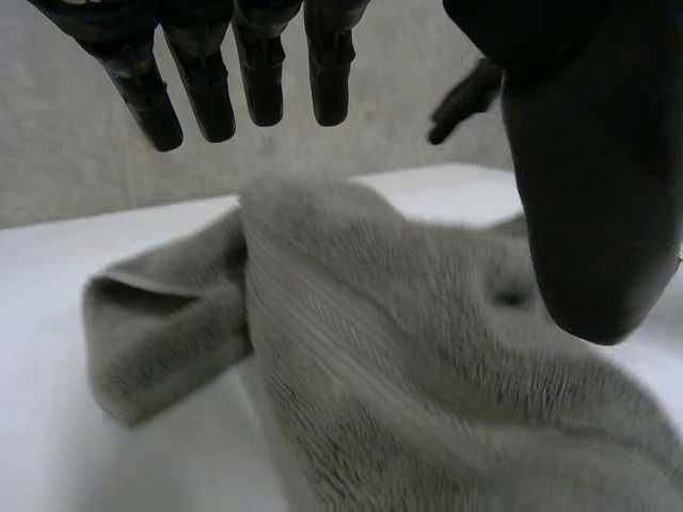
For the log: distance between the spot at (339, 127) and the spot at (145, 416) (m)? Round it. Format: JSON
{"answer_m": 0.62}
Tell me the distance between the camera and the spot at (339, 127). In m, please. Round it. Format: JSON
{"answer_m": 0.73}
How far apart, point to point, are the spot at (152, 237) and the spot at (239, 113) (m)? Round it. Format: JSON
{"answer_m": 0.26}
Tell me how far it is between the spot at (172, 61) and the spot at (138, 179). In m, please. Round it. Format: JSON
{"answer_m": 0.17}
From this vantage point, how far off is the spot at (172, 61) (m)? Round it. Format: JSON
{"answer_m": 0.56}
Taking 0.9 metres as the threshold, is the spot at (138, 179) beyond it from the camera? Format: JSON
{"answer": false}
